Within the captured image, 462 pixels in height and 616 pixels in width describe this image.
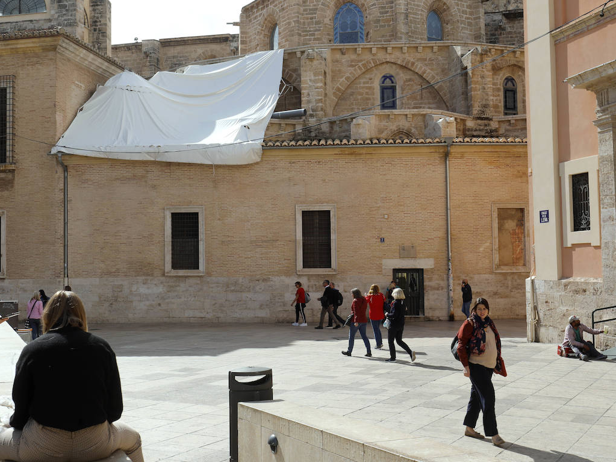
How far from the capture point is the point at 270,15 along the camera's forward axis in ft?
103

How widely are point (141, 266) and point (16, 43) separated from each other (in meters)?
7.84

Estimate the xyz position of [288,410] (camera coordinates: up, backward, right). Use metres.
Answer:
(-1.41, -5.73, -0.16)

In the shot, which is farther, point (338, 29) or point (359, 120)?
point (338, 29)

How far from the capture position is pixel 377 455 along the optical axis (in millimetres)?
4370

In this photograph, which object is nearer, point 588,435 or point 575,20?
point 588,435

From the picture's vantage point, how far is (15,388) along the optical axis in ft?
11.8

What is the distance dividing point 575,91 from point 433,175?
7562mm

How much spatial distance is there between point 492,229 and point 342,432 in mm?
17071

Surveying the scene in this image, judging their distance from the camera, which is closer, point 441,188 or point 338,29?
point 441,188

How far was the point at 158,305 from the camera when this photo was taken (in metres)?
21.2

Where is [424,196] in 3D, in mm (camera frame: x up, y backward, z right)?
(991, -20978, 3343)

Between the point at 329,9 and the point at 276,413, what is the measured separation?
26517 millimetres

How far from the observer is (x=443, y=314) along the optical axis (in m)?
20.8

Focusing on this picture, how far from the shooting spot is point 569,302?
13532 mm

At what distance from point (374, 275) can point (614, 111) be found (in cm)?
970

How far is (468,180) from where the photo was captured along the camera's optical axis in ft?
69.1

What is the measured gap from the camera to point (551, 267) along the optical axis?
14007 mm

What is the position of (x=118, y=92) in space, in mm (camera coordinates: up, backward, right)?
(4566, -23549, -6232)

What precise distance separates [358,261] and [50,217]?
9.21 metres

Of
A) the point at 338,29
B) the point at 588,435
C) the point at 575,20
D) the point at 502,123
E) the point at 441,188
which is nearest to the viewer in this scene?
the point at 588,435

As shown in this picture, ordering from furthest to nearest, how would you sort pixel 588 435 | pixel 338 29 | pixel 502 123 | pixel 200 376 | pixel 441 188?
1. pixel 338 29
2. pixel 502 123
3. pixel 441 188
4. pixel 200 376
5. pixel 588 435

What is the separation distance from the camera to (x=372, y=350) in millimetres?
14248
